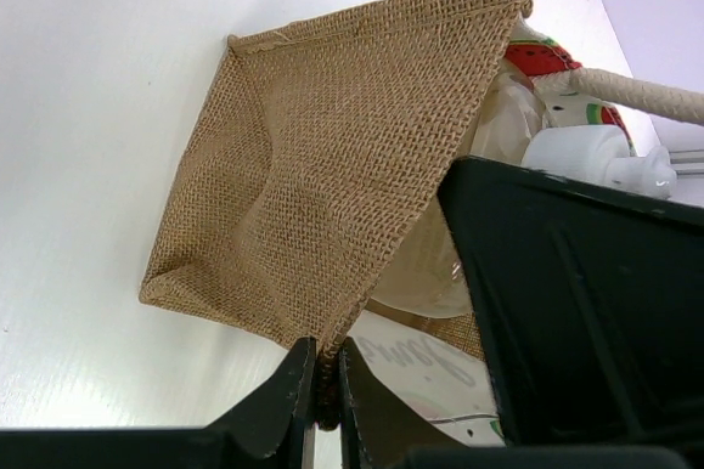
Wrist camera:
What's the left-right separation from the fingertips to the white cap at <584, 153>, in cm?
6.2 cm right, more or less.
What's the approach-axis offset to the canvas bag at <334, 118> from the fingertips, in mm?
I'd say 60 mm.
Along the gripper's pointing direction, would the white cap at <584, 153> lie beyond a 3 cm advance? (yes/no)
No.
